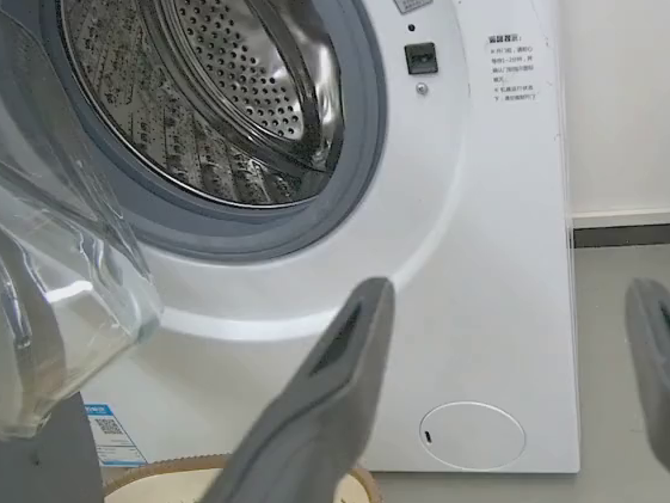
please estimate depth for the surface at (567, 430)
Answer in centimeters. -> 56.1
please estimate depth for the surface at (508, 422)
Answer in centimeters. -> 57.9
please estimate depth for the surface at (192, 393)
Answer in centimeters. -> 69.2
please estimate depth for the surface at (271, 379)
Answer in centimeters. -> 64.0
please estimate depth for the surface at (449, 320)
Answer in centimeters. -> 53.0
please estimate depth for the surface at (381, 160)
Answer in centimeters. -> 49.0
